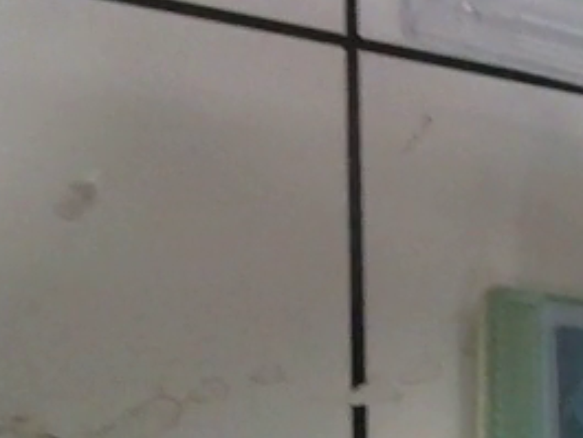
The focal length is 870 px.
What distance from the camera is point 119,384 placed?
0.171 meters

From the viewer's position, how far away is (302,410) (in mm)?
183

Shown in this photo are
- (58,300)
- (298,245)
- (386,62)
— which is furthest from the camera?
(386,62)

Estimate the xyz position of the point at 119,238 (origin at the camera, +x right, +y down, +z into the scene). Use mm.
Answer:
(-35, 4, 178)

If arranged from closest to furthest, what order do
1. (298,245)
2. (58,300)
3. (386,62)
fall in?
(58,300) < (298,245) < (386,62)

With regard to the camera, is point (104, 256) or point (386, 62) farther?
point (386, 62)

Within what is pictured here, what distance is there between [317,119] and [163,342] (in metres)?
0.063

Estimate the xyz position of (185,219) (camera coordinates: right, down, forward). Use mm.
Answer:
(-22, 0, 184)

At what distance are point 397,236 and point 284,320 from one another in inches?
1.38

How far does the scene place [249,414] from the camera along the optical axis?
0.178 m

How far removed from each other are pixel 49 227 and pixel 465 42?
0.384ft

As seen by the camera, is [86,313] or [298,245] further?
[298,245]

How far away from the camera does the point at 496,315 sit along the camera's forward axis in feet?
0.674

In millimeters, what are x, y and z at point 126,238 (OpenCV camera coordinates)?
(-33, 4, 179)

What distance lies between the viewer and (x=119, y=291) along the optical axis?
0.175 meters

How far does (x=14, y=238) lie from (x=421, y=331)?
90 millimetres

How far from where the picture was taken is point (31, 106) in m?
0.179

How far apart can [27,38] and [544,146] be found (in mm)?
131

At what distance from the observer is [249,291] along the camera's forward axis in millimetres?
185

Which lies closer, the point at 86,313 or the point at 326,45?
the point at 86,313

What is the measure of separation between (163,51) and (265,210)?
0.042m

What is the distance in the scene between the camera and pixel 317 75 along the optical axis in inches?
8.12

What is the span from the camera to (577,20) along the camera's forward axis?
0.796ft
